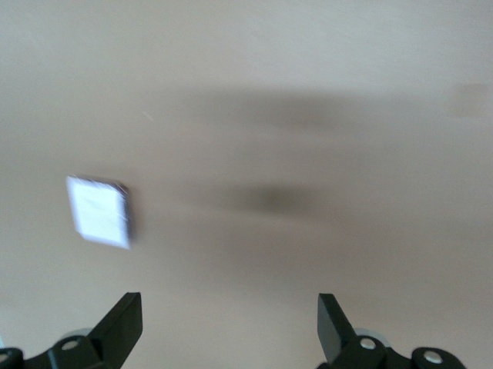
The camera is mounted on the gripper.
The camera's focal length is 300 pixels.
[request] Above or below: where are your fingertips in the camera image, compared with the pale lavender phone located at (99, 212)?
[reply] below
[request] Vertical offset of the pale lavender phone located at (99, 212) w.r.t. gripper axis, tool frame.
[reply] 8 millimetres up
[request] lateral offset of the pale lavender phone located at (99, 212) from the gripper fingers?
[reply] 190 millimetres left
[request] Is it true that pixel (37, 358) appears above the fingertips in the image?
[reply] no
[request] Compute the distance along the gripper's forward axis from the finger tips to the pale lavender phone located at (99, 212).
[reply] ~236 millimetres
